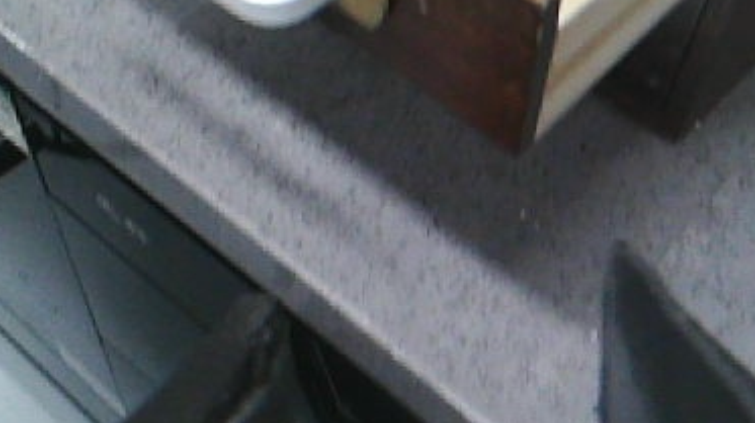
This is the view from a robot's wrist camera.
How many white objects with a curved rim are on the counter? one
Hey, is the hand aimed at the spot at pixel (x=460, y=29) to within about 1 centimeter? no
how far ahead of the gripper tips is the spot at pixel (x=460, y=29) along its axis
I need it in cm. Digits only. 20.2
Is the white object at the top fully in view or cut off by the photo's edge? cut off
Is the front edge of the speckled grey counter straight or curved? straight
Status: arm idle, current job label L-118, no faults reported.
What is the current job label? L-118
